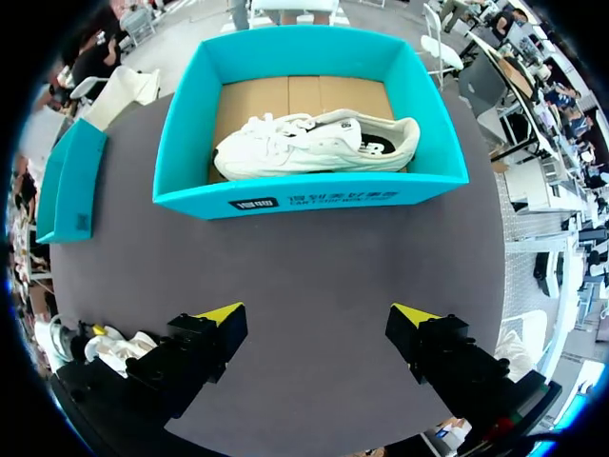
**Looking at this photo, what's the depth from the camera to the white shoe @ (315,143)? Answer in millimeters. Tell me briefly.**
The depth of the white shoe @ (315,143) is 210 mm.

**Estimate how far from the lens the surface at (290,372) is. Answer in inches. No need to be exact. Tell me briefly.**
The surface at (290,372) is at a depth of 11 in.

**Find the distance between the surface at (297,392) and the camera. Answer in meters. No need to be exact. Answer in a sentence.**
The z-distance from the camera to the surface at (297,392) is 0.29 m.

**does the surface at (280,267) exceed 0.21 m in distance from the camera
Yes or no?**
Yes.

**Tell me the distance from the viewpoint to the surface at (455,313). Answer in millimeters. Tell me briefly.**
The surface at (455,313) sits 326 mm from the camera.

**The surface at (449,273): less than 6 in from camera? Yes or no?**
No.

